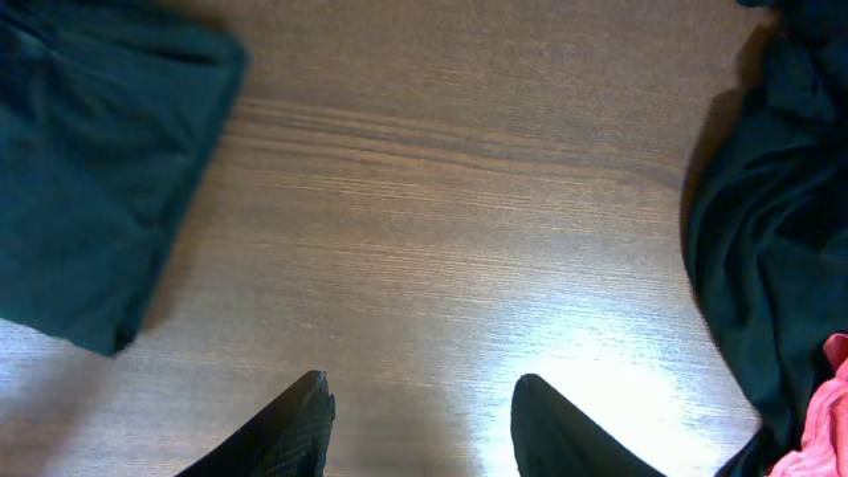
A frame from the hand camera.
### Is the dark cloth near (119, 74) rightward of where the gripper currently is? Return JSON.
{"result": false}

